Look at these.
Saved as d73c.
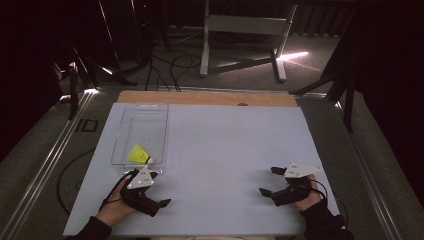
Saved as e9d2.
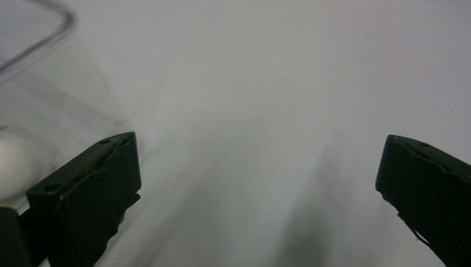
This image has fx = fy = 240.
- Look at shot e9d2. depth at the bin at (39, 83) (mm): 160
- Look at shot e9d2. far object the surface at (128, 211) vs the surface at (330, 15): surface at (330, 15)
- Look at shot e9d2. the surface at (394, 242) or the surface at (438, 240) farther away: surface at (394, 242)
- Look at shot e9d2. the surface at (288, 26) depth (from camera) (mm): 199
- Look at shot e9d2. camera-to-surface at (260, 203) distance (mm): 124
